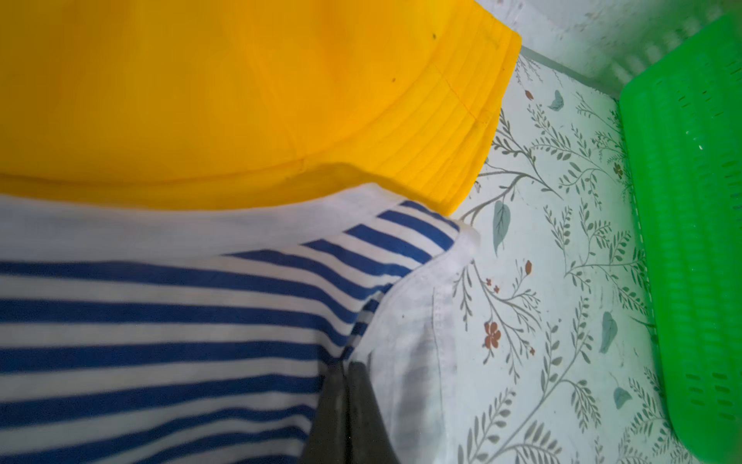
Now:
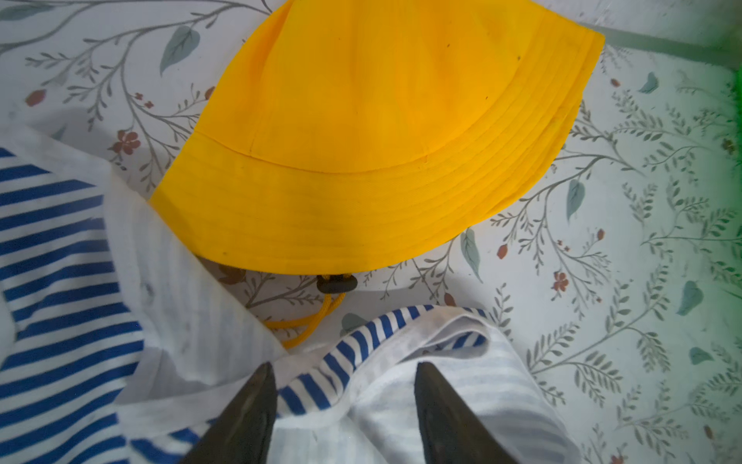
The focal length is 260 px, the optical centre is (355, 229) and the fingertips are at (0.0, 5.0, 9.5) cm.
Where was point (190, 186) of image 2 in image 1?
out of view
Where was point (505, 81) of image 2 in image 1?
[419, 63]
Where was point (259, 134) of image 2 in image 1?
out of view
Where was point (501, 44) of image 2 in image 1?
[412, 11]
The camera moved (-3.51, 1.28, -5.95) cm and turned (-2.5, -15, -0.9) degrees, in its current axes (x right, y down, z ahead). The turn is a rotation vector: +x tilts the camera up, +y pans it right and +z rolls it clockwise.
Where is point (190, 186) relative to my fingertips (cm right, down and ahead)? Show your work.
Match in image 1: out of view, so can't triangulate
Depth by eye ≈ 13.2 cm
Right of the camera ≈ -8.3 cm
Down from the camera ≈ -2.0 cm
From the fingertips = (right, down, depth) − fingertips = (-8.3, -2.0, 13.2) − (0.0, 5.0, 9.5) = (-8.3, -7.0, 3.7) cm
Would the fingertips close on that exact spot? no
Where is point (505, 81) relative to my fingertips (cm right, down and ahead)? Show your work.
Match in image 1: (419, 63)
Lens distortion: small
Corrected for the turn = (419, 63) rotated by (2.5, 15, 0.9) degrees = (505, 28)
Parallax in y = 28 − 81 = -53 px
Pixels from centre = 28 − 229 = -201 px
Depth = (focal length × move down − pixels from centre × move ahead) / parallax = (260 × 1.28 − (-201) × (-5.95)) / (-53) = (332.8 − 1195.95) / (-53) = -863.15 / (-53) = 16.3 cm
Right of the camera ≈ 9.4 cm
Down from the camera ≈ -8.7 cm
From the fingertips = (right, down, depth) − fingertips = (9.4, -8.7, 16.3) − (0.0, 5.0, 9.5) = (9.4, -13.7, 6.8) cm
Would the fingertips close on that exact spot? no
